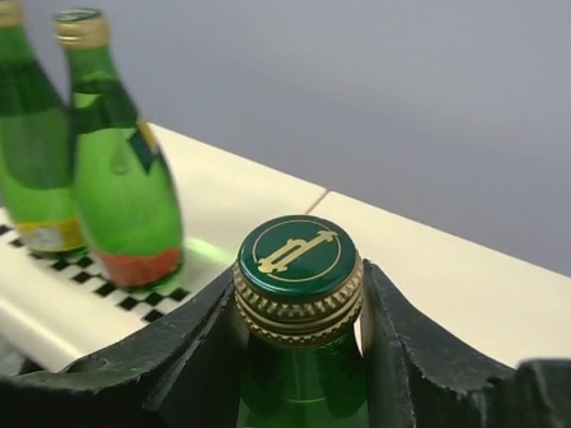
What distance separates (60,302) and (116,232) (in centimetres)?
7.6

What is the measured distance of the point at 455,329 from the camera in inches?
12.98

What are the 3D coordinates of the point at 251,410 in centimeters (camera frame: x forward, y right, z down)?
(12.8, -0.9, 5.0)

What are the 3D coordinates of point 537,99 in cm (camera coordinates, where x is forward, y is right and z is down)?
(41.6, 21.8, -9.9)

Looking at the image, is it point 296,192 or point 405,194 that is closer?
point 296,192

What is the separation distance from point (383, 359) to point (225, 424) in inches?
1.70

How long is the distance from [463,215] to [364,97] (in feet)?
0.532

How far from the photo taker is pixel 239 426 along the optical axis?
0.424ft

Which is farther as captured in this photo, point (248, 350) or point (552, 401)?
point (248, 350)

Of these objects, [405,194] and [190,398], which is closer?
[190,398]

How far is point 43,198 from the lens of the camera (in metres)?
0.361

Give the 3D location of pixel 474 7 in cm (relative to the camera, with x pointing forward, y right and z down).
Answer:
(41.1, 16.1, -17.6)

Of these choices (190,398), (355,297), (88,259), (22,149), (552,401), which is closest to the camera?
(552,401)

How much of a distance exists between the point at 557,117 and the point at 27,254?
0.449 meters

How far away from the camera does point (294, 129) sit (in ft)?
1.958

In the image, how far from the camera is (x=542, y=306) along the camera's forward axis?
0.339 meters

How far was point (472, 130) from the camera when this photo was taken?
0.464 meters

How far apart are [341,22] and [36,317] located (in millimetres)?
372

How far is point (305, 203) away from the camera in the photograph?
1.449 ft

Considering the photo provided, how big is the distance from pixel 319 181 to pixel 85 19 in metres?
0.373

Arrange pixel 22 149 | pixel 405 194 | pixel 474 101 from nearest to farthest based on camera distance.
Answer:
pixel 22 149
pixel 474 101
pixel 405 194

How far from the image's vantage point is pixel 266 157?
65.0 centimetres

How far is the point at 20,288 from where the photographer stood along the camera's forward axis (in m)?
0.373
